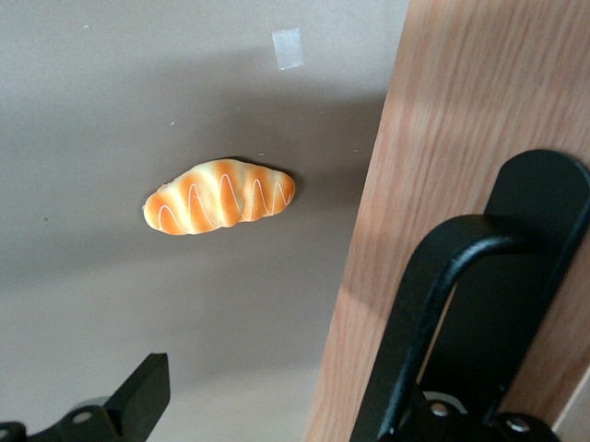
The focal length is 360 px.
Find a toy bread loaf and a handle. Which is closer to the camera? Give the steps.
Toy bread loaf: at (218, 196), depth ≈ 30.4 cm
Handle: at (433, 276), depth ≈ 9.9 cm
Compare the depths: 9.9 < 30.4
Closer: handle
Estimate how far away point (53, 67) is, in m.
0.27
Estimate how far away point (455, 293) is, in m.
0.12
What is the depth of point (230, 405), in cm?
45.5
